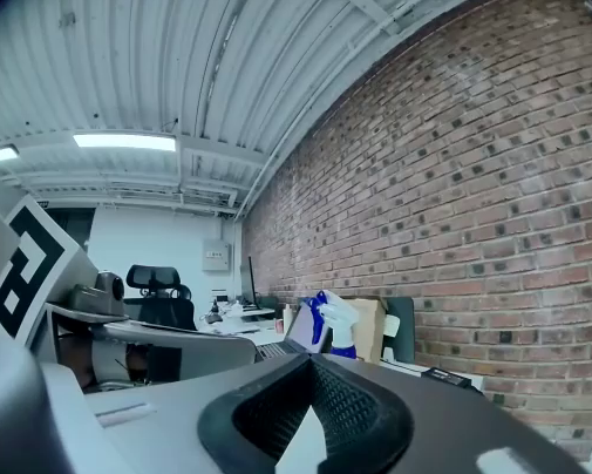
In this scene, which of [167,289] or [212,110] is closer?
[167,289]

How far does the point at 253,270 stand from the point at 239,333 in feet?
4.496

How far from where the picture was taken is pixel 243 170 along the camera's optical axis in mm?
2391

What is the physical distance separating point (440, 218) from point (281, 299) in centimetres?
140.7

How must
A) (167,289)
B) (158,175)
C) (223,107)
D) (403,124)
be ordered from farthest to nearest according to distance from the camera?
(158,175), (223,107), (167,289), (403,124)

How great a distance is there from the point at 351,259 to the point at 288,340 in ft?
1.744

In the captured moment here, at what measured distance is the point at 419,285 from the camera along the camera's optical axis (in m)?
0.581

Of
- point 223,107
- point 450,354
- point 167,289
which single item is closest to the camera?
point 450,354

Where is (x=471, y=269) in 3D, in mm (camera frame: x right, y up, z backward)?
(586, -91, -423)

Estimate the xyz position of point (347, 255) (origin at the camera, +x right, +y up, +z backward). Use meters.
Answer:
(0.285, -0.098, -0.947)

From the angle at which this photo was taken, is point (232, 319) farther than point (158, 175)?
No

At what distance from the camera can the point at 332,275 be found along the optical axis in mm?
1036

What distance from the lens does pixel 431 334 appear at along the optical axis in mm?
491

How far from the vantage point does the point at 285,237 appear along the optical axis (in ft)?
5.378

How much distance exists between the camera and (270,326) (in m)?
1.262

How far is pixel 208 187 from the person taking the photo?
7.902 feet

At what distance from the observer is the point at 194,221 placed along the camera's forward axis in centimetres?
292.2

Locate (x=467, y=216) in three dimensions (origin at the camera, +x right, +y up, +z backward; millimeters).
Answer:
(589, 91, -461)

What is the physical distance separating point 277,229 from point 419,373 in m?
1.627

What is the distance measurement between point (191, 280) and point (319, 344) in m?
2.762

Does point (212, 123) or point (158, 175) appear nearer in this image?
point (212, 123)

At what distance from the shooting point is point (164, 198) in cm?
254.9

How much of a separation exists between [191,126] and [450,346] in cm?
258.8
